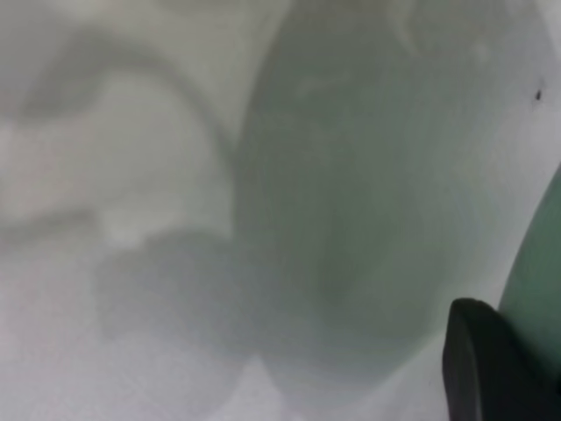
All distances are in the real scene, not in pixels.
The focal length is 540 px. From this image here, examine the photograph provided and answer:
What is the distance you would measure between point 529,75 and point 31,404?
22.6cm

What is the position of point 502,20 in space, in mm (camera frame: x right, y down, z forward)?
(87, -80, 219)

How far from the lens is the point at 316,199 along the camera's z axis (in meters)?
0.169

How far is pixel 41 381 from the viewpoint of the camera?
0.126 meters

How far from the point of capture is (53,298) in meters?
0.124

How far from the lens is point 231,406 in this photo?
162 millimetres

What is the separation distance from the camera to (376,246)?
0.191m

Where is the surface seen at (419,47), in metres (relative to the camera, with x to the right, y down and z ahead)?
(0.047, -0.059, 0.189)

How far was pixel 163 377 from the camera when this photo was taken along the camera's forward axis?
14.6 cm

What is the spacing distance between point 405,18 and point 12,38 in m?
0.125

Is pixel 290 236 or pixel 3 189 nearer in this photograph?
pixel 3 189

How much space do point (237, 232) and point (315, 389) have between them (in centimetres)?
6.7

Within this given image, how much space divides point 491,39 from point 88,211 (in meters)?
0.171

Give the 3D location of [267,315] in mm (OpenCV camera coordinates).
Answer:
(-6, 30, 165)

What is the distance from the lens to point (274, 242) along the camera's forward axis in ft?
0.531

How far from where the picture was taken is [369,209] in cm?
18.6

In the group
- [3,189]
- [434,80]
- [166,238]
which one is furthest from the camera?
[434,80]

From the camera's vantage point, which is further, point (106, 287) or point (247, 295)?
point (247, 295)

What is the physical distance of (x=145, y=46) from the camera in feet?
0.407

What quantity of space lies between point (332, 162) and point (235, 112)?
0.132 feet

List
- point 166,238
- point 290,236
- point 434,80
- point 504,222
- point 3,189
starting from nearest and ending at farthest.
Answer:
1. point 3,189
2. point 166,238
3. point 290,236
4. point 434,80
5. point 504,222

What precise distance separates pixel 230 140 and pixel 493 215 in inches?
5.54

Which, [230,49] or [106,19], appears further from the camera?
[230,49]
